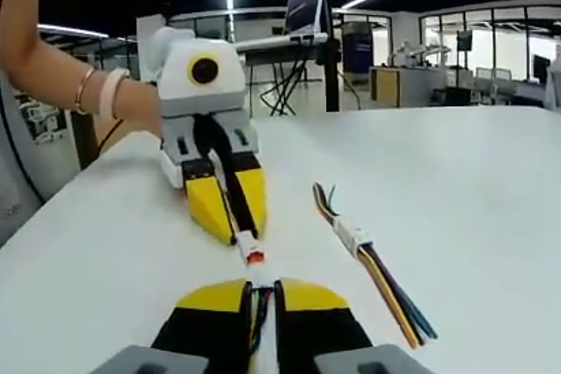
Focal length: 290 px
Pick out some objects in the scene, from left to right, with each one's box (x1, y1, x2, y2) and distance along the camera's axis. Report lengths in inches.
- multicolored wire bundle: [250, 287, 273, 356], 4.8 in
- multicolored wire bundle: [313, 183, 438, 349], 3.6 in
- computer monitor: [456, 30, 472, 52], 137.8 in
- gray mesh chair: [474, 67, 494, 102], 150.3 in

